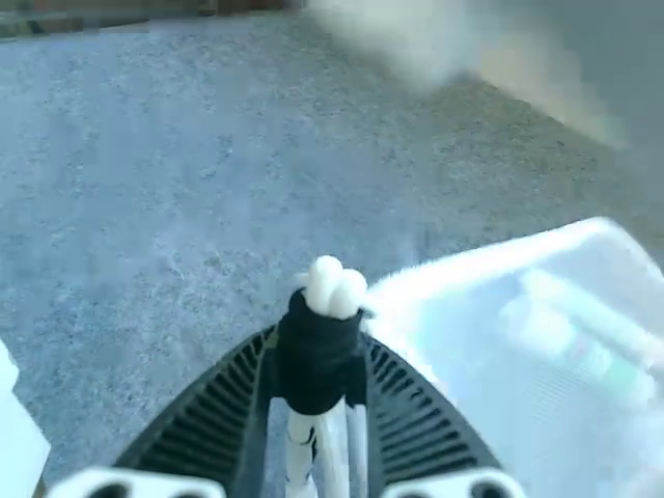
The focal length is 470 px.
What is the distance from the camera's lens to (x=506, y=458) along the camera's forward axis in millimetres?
228

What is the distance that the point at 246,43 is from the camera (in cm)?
56.3

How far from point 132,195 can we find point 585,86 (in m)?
0.419

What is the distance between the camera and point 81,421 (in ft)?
0.694

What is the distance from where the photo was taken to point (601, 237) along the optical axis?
0.359 meters

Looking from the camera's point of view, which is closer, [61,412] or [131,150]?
[61,412]

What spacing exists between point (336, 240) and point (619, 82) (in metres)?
0.312

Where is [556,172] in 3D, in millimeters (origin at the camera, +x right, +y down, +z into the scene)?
(191, -69, 423)

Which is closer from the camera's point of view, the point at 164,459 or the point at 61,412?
the point at 164,459

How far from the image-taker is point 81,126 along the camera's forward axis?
15.40 inches

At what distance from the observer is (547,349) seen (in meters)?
0.278

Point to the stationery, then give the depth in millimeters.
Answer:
[581, 349], 279 millimeters

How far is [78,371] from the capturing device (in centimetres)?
22.9

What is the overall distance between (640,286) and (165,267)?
1.035 feet

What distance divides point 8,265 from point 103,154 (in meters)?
0.125

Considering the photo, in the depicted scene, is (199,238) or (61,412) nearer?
(61,412)

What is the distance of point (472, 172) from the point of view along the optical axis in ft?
1.337

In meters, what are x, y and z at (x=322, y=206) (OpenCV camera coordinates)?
(-0.017, -0.032, 0.349)
